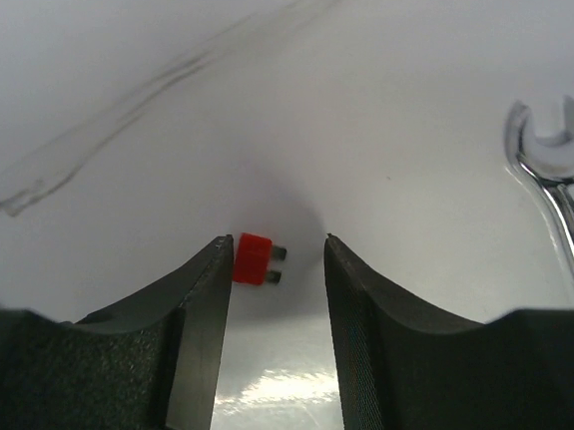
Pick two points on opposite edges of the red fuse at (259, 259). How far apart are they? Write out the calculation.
Real size ≈ 1.9 cm
Endpoints: (254, 285), (265, 237)
Size in pixels = √((265 - 254)² + (285 - 237)²) = 49 px
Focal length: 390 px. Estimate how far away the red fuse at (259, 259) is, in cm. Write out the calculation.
Depth = focal length × real size / size in pixels = 390 × 1.9 / 49 = 15.1 cm
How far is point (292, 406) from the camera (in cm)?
15.8
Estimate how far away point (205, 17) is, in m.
0.148
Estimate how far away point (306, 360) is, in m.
0.158
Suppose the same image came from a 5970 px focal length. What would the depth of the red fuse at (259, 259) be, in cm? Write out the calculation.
Depth = focal length × real size / size in pixels = 5970 × 1.9 / 49 = 231.5 cm
